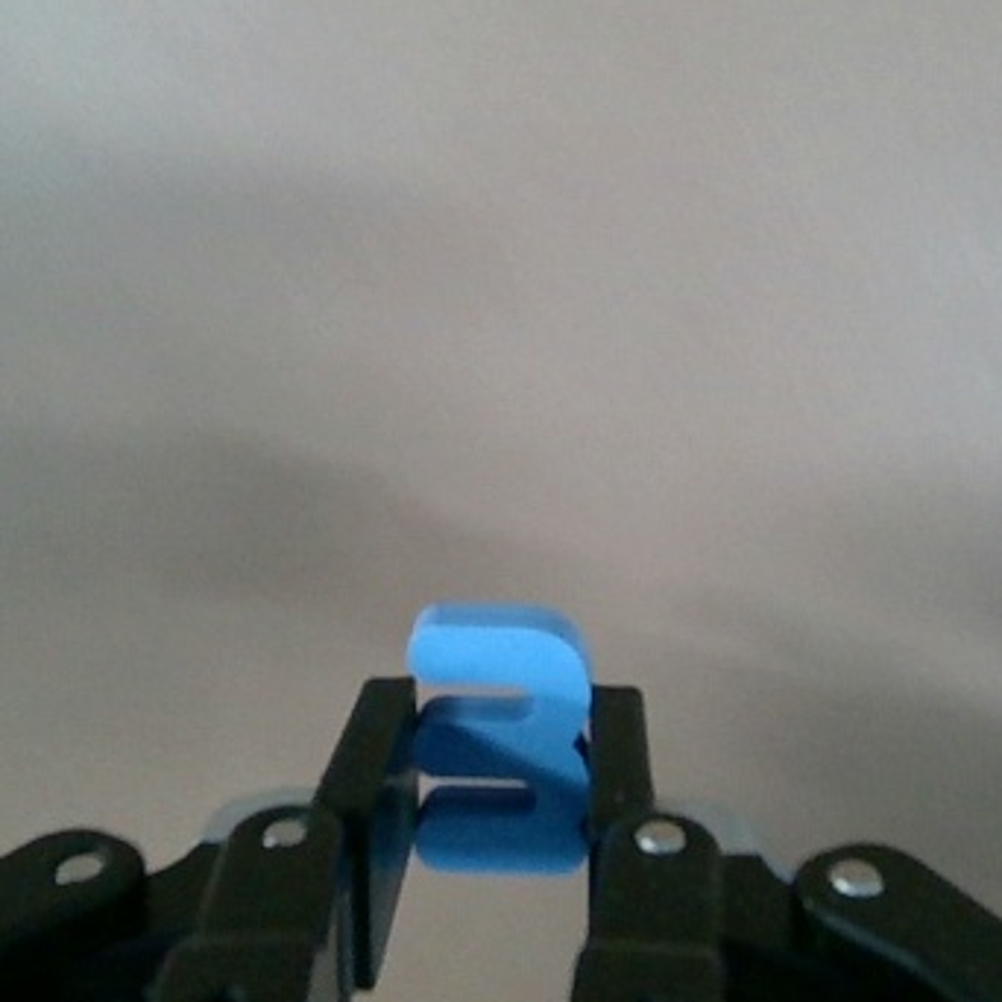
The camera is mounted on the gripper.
**Question:** What's the depth to the small blue g-like letter seen at (508, 813)? Reply in plain English.
**Answer:** Approximately 150 mm.

**Question:** Looking at the small blue g-like letter seen at (508, 813), how wide is it? Reply in plain English.
**Answer:** Around 22 mm, I'd say.

**Question:** How much length does the small blue g-like letter seen at (508, 813) have? Reply in plain English.
**Answer:** around 36 mm

